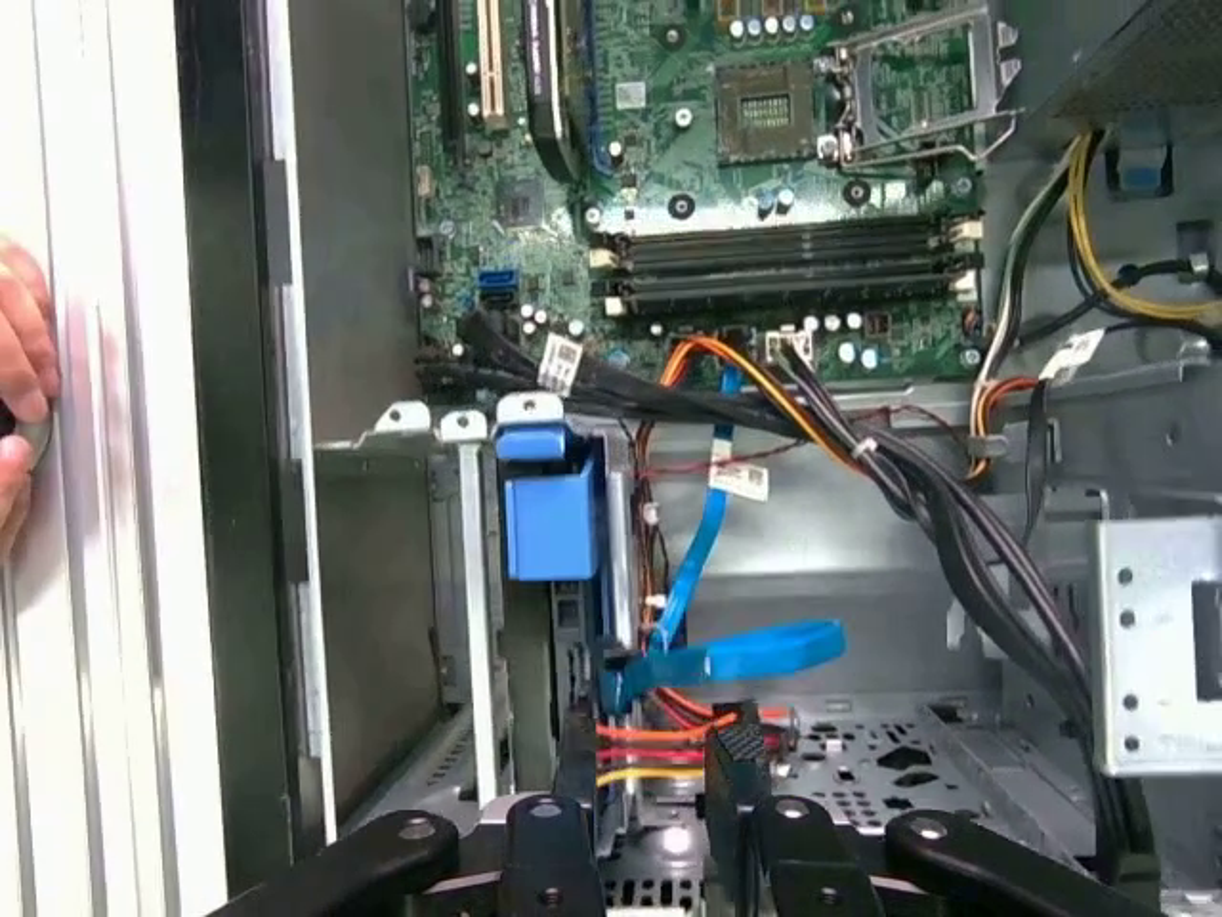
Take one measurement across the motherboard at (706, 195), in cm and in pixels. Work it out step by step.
Physical span ≈ 24.8 cm
Opposite edges: (415, 195), (982, 195)
Span in the image = 982 - 415 = 567 px
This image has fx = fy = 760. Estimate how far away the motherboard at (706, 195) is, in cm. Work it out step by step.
Distance from the camera = focal length × physical span / span in the image = 760 × 24.8 / 567 = 33.2 cm
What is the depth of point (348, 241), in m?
0.263
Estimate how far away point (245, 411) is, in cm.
18.8
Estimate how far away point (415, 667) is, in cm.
31.9
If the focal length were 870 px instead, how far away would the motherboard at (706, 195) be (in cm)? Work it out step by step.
Distance from the camera = focal length × physical span / span in the image = 870 × 24.8 / 567 = 38.1 cm
